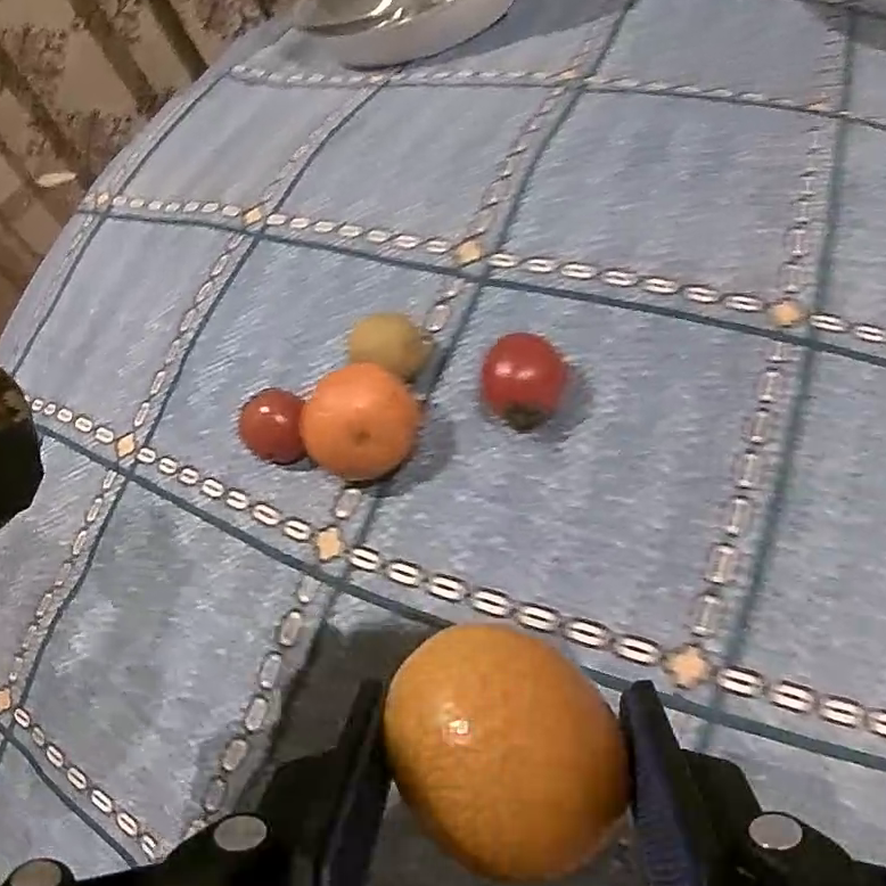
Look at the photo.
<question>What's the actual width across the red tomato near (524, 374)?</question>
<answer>3.0cm</answer>
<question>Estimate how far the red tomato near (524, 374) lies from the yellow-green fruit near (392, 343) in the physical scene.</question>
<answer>5.4cm</answer>
